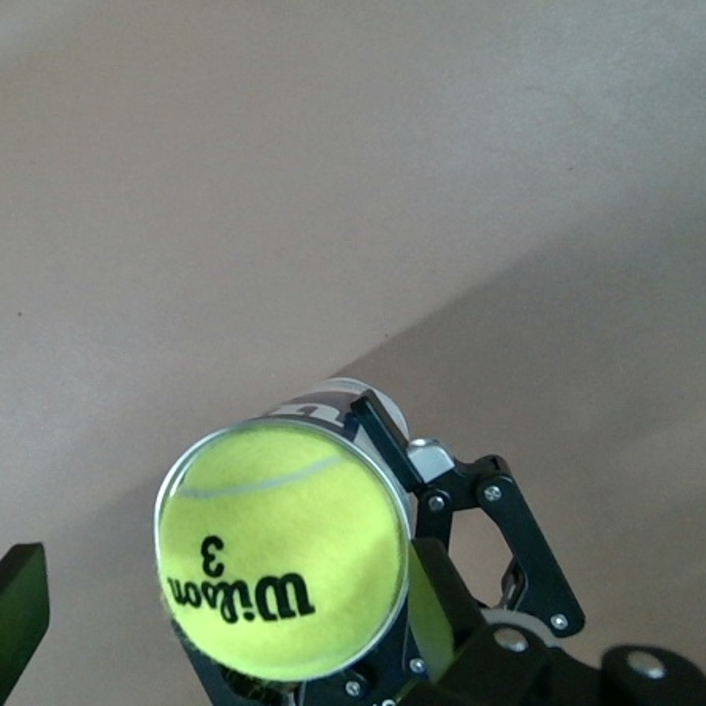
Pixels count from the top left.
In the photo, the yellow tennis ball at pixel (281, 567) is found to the right of the gripper.
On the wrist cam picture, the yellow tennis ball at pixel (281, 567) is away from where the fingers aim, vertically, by 0.4 centimeters down.
